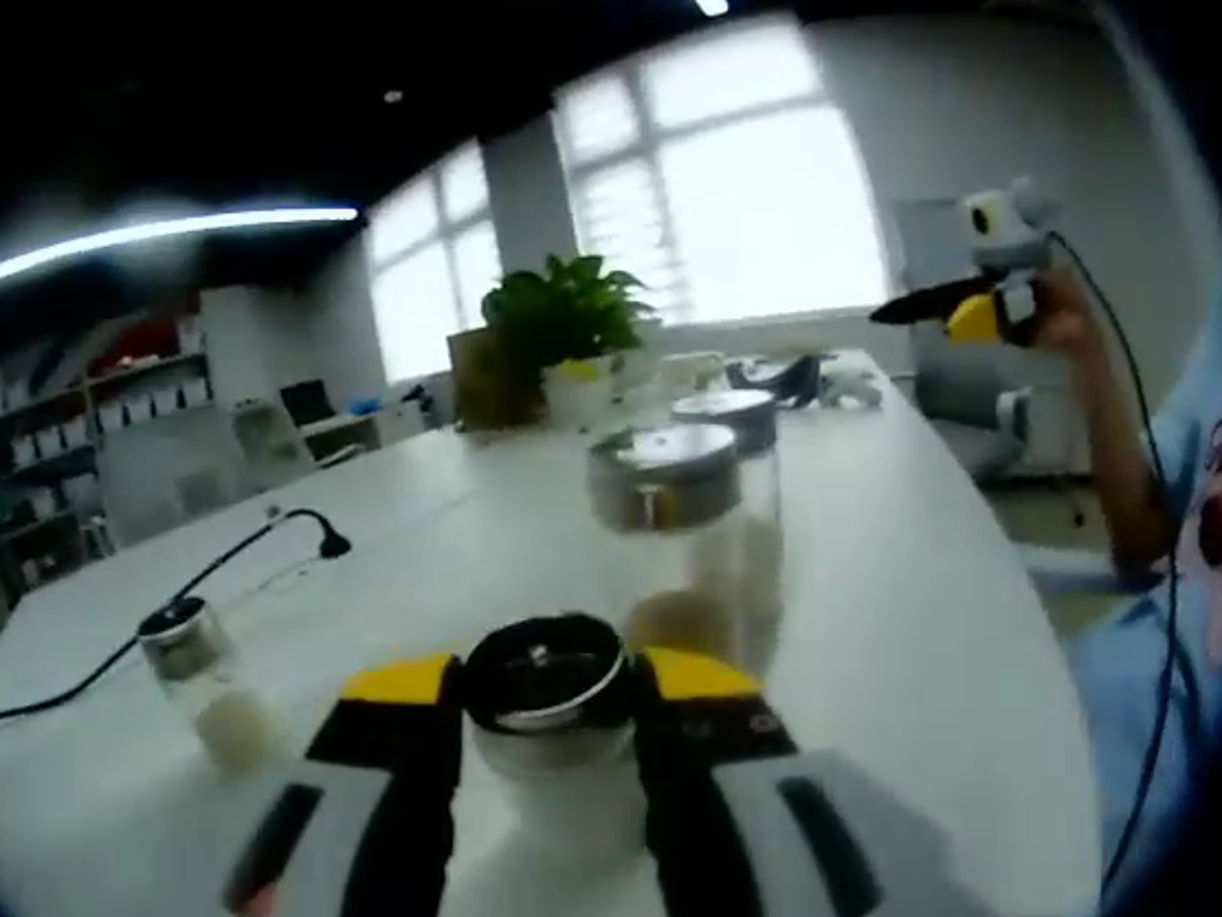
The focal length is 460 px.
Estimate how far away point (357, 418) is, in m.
2.943
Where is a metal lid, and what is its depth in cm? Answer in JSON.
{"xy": [658, 480], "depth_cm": 14.2}
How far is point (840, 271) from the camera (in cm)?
182.8
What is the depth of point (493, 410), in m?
1.075
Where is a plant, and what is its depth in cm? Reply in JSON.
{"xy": [570, 311], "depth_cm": 94.1}
